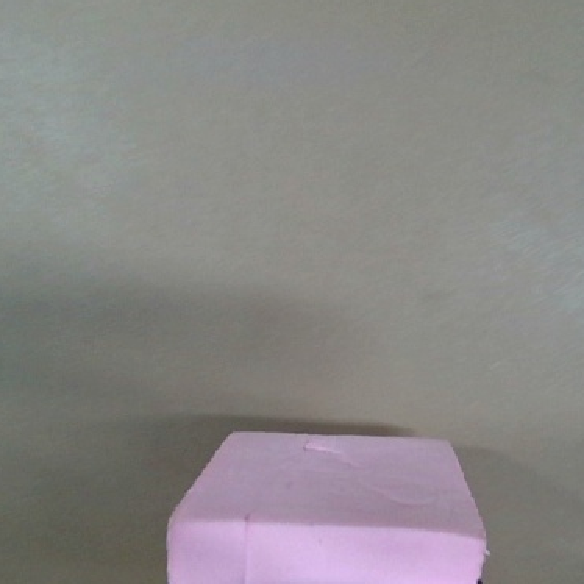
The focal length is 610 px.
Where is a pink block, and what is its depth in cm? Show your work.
Position in the image: (325, 553)
Edges: (169, 576), (478, 576)
Apparent size = 478 - 169 = 309 px
Physical size ≈ 6.1 cm
Distance from the camera = focal length × physical size / apparent size = 610 × 6.1 / 309 = 12.0 cm
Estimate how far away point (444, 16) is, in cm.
18.9
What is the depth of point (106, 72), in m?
0.191
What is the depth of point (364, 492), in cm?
13.1
